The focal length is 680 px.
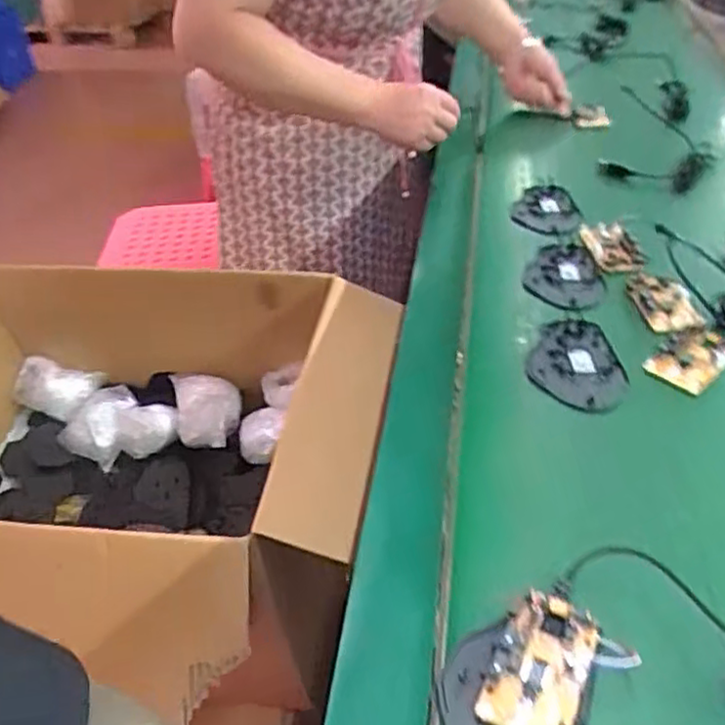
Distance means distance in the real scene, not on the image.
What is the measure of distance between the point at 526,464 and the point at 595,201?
0.49m

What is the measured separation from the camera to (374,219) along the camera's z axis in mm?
1072

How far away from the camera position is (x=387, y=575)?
400 millimetres

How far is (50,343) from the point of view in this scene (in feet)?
3.39

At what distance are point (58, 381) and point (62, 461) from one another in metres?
0.13

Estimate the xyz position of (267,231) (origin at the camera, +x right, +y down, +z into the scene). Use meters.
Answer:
(-0.144, -0.198, 1.025)

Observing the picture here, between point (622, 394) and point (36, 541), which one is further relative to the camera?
point (36, 541)

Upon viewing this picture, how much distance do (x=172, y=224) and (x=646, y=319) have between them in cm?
112.3

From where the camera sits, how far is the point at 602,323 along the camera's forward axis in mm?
603

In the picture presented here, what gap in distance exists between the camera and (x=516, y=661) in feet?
1.16

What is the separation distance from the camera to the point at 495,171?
0.88m

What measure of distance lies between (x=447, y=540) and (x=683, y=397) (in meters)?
0.23

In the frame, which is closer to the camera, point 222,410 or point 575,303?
point 575,303

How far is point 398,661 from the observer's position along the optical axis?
1.203 feet

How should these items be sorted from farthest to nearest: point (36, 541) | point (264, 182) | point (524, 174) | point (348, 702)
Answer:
1. point (264, 182)
2. point (524, 174)
3. point (36, 541)
4. point (348, 702)

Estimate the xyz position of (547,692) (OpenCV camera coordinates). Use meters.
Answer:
(0.094, 0.168, 0.346)

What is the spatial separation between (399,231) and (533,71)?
0.32m

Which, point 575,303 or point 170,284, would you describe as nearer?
point 575,303

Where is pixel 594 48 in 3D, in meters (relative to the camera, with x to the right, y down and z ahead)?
(0.437, -0.592, 1.282)

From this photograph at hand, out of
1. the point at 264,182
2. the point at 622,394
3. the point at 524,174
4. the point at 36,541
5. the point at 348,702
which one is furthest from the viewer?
the point at 264,182

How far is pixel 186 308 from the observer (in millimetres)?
919

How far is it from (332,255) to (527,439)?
0.59 meters

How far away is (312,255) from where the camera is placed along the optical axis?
104.8 cm
